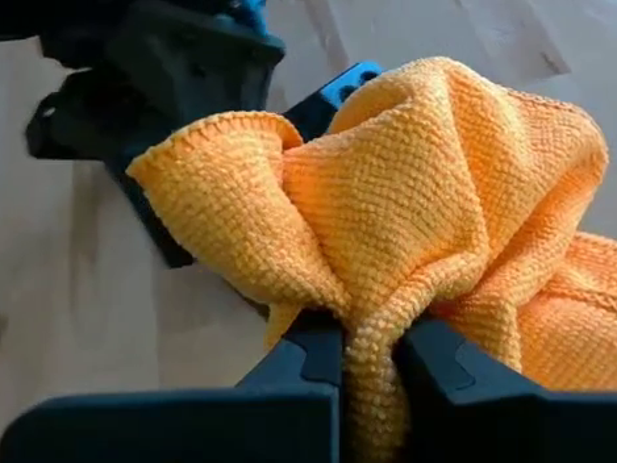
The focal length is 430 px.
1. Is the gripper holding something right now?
Yes, something is pinched between its jaws.
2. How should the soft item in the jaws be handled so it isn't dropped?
Keep a firm pinch on the gathered fabric and move it clear of the dark parts behind it so it doesn't snag.
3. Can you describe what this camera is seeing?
Dark gripper jaws at the bottom of the view are pinching a bunched-up orange cloth with a textured weave. Behind it are some dark mechanical-looking parts with touches of blue, over a pale surface with a wood-like look.
4. Hey, which is nearer the camera, point (x=197, y=73) or point (x=434, y=169)?
point (x=434, y=169)
5. Looking at this photo, is the orange microfiber cloth at (x=434, y=194) farther from the camera than point (x=28, y=242)?
no
